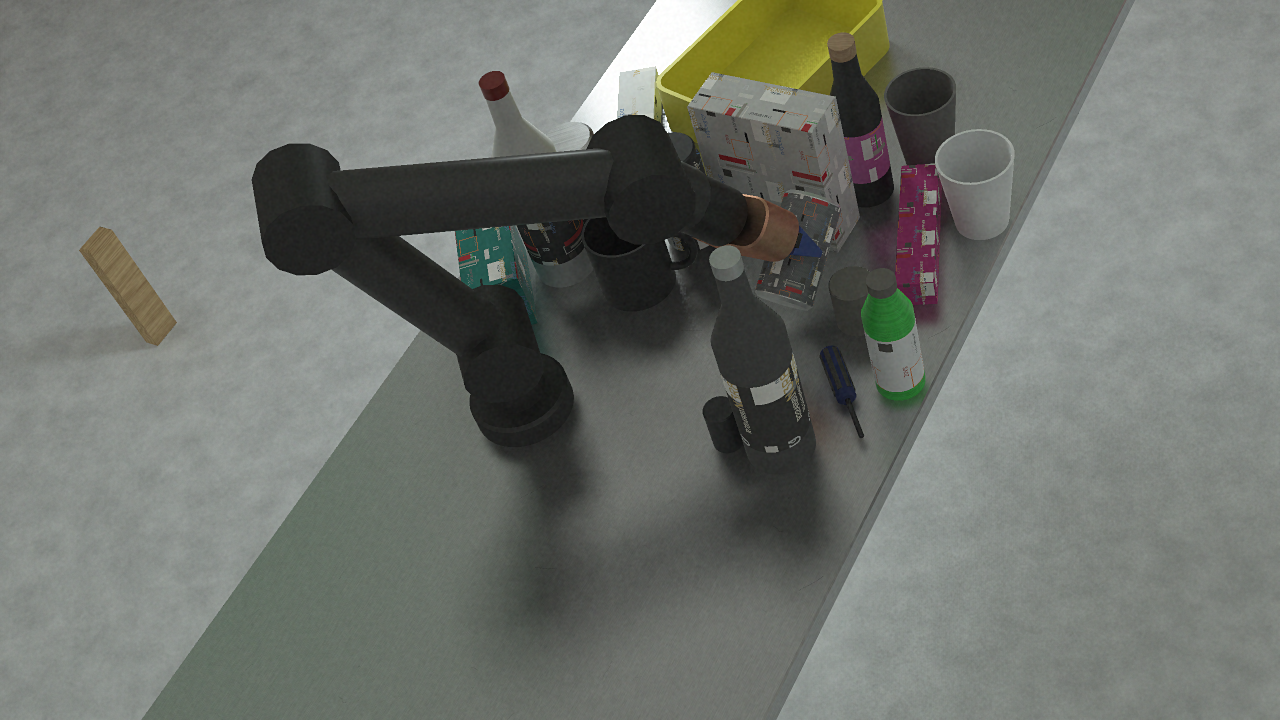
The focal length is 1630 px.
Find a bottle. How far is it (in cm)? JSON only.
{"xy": [759, 372], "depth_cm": 160.3}
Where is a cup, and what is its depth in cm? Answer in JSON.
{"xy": [919, 101], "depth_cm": 194.9}
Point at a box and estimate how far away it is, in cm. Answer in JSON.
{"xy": [919, 233], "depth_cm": 185.0}
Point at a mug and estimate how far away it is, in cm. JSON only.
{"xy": [632, 270], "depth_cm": 187.9}
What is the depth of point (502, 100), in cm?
179.1
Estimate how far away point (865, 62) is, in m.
2.085
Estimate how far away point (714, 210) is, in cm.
165.9
